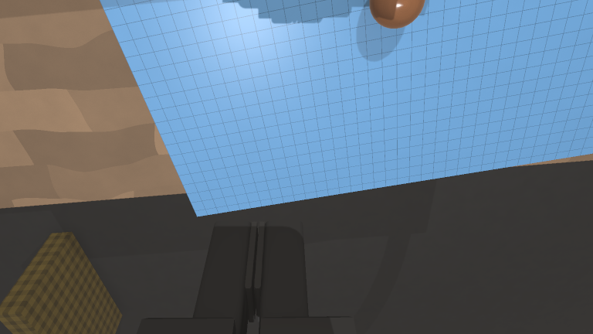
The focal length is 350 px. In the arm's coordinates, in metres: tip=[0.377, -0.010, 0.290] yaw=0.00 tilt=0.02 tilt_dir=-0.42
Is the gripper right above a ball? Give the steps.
Ball: pixel (396, 3)
Going straight down, the gripper lands at: (268, 59)
Error right in the image ≈ 0.092 m
Error up in the image ≈ 0.051 m
Image right, in the arm's axes = (cos(yaw), sin(yaw)) = (cos(0.00), sin(0.00)) = (1.000, 0.000)
Image up, in the arm's axes = (-sin(yaw), cos(yaw)) = (0.000, 1.000)
Move = error right · image right + error up · image up = 0.092 · (1.000, 0.000) + 0.051 · (0.000, 1.000) = (0.092, 0.051) m
New position = tip + move = (0.377, -0.010) + (0.092, 0.051) = (0.469, 0.041) m
Distance to move = √(0.092² + 0.051²) = 0.105 m
Lined up (within 0.02 m)? 0.105 ≥ 0.02, so no
